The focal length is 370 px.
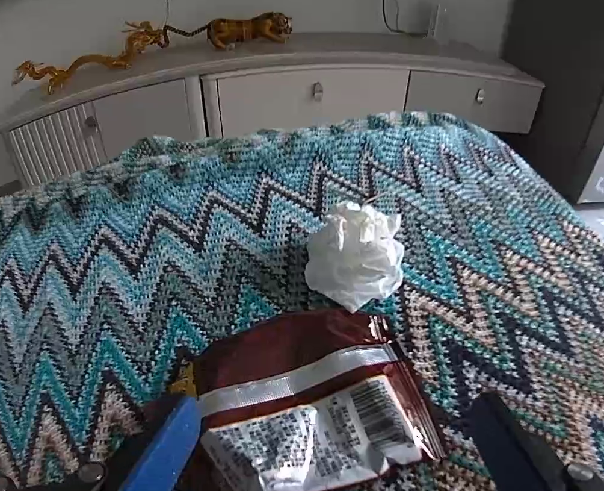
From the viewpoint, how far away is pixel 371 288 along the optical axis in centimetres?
18.8

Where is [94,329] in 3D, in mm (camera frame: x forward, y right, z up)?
(186, -121, -44)

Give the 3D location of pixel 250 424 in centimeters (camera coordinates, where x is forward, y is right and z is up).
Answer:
(13.4, -2.2, -7.0)

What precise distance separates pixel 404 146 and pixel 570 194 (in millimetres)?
1175

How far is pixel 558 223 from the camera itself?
0.840 feet

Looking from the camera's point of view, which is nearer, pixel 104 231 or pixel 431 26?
pixel 104 231

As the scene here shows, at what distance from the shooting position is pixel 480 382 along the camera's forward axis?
0.16 meters

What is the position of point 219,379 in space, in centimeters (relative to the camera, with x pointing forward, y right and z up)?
(15.1, -3.7, -5.7)

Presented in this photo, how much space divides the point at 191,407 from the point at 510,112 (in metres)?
1.43

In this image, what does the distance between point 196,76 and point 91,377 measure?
0.89 m

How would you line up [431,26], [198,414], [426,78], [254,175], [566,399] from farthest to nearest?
[431,26] > [426,78] > [254,175] > [566,399] > [198,414]

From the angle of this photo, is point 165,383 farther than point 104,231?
No

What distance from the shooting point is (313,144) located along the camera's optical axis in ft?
0.96

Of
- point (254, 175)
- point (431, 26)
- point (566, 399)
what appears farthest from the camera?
point (431, 26)

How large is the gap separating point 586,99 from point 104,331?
1419 millimetres

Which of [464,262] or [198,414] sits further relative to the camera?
[464,262]

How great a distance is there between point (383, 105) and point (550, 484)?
113.5 centimetres

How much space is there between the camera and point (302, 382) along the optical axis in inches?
5.92

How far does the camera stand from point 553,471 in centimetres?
5.6

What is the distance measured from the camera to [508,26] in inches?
47.11

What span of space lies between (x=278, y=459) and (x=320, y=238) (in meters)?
0.12

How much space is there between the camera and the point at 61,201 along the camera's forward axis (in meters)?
0.27

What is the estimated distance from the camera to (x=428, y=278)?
214 mm
